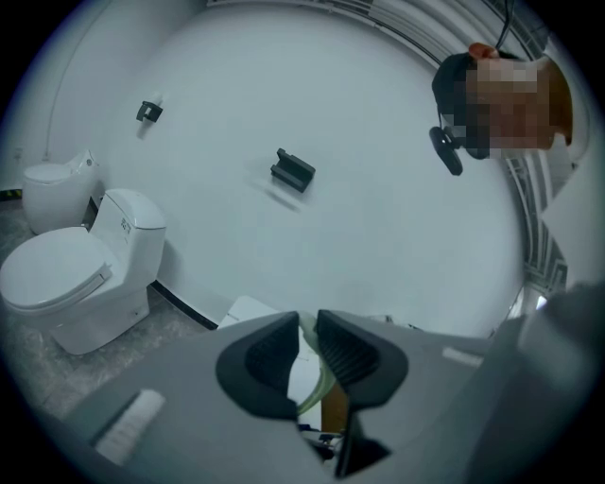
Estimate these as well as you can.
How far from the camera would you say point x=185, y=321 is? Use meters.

approx. 0.691 meters

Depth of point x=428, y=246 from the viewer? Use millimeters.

approx. 678 millimeters

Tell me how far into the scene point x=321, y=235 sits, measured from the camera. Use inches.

approx. 25.9 inches

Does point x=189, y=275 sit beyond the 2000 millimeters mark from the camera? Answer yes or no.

no

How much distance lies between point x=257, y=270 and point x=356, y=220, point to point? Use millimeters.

approx. 541 millimeters

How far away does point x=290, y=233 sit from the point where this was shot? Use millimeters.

approx. 654 millimeters

